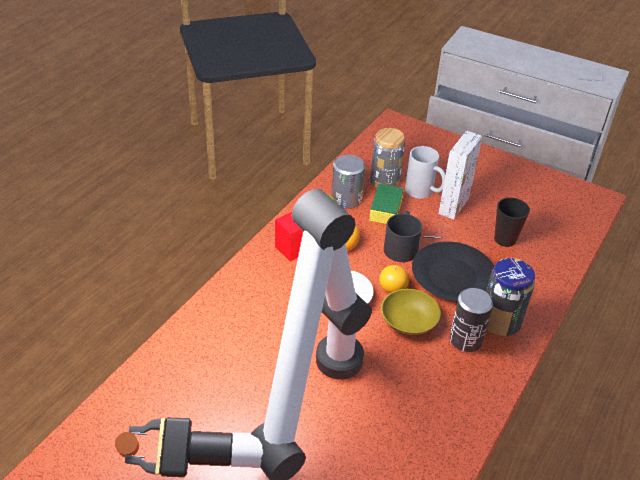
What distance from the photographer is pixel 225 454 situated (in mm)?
1272

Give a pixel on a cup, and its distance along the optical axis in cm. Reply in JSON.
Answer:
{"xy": [510, 220], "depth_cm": 174.9}

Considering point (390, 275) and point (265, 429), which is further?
point (390, 275)

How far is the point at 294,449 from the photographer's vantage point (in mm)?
1275

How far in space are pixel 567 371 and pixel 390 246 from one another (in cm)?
103.0

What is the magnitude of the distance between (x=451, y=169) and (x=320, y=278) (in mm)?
658

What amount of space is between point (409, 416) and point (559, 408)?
107.5 centimetres

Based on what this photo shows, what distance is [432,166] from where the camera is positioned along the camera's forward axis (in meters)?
1.870

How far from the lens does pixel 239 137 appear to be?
3318 mm

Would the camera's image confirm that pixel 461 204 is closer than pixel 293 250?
No

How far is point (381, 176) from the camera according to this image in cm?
191.5

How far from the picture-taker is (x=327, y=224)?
3.966 ft

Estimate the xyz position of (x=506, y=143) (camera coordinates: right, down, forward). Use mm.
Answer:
(616, -319, 2644)

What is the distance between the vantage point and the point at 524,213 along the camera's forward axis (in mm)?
1787

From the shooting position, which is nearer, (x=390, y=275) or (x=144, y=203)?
(x=390, y=275)

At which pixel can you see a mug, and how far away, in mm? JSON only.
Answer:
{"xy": [402, 244], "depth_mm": 1727}

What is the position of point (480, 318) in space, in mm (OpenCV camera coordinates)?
(303, 148, 1510)

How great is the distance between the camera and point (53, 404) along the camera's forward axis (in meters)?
2.314

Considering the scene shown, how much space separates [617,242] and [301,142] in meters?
1.293
